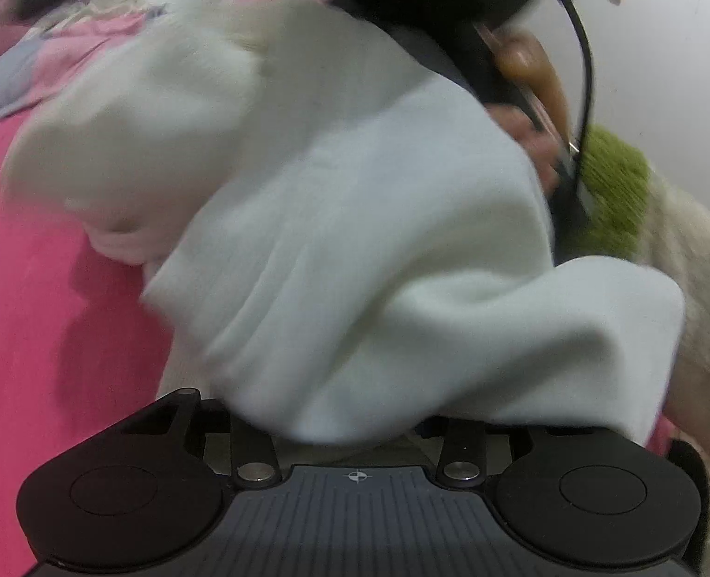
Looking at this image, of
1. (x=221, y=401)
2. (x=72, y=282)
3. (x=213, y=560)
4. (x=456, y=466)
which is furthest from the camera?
(x=72, y=282)

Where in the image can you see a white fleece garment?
(357, 226)

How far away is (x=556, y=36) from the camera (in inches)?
44.13

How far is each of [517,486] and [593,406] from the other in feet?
0.11

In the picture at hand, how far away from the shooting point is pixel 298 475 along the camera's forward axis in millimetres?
62

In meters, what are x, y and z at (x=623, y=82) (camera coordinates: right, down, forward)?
(1.130, -0.874, 0.944)

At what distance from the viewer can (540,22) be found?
115.8cm

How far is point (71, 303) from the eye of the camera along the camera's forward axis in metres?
0.14

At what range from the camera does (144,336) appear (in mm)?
146

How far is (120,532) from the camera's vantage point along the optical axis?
0.124 ft

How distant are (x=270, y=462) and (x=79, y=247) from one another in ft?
0.63

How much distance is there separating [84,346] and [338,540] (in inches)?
6.00

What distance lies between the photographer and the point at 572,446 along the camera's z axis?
5.9 cm

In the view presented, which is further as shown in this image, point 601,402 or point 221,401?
point 221,401

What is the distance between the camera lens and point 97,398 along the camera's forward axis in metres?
0.12

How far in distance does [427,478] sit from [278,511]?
0.098ft

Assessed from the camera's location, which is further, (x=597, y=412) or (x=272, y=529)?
(x=597, y=412)

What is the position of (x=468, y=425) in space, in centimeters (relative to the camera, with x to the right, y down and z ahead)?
(2.8, 3.3, 7.8)

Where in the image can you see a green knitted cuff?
(609, 188)
